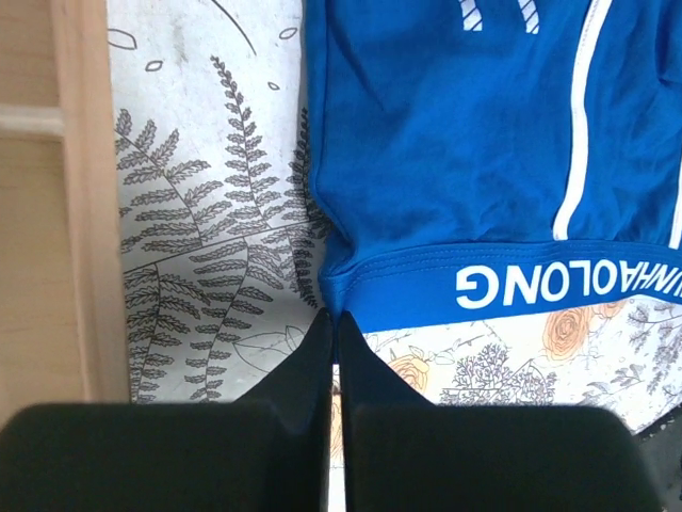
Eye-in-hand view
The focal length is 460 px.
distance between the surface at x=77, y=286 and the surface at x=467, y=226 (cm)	13
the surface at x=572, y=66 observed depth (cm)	18
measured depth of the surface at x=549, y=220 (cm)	20
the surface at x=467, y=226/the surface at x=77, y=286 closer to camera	surface at x=77, y=286
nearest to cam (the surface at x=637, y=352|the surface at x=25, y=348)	surface at x=25, y=348
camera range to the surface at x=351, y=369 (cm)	9
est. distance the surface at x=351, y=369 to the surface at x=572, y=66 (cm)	16
